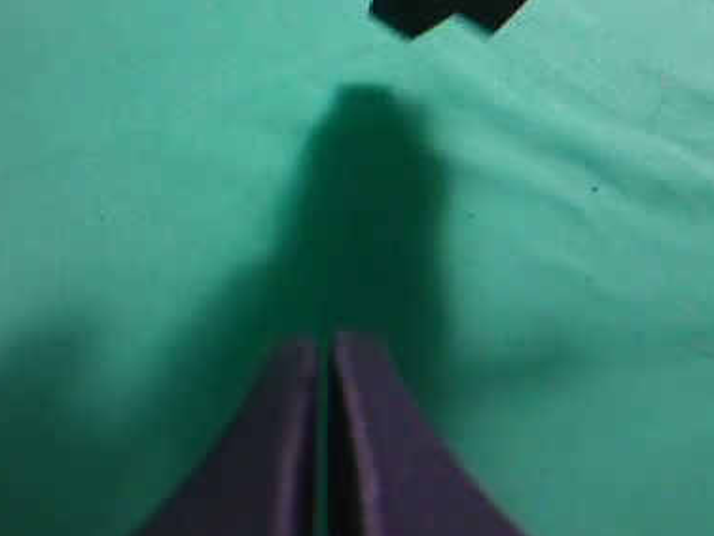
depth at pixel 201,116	0.38 m
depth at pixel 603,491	0.32 m
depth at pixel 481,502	0.08 m
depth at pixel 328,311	0.34 m
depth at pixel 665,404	0.34 m
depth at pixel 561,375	0.34 m
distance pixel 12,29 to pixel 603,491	0.30 m
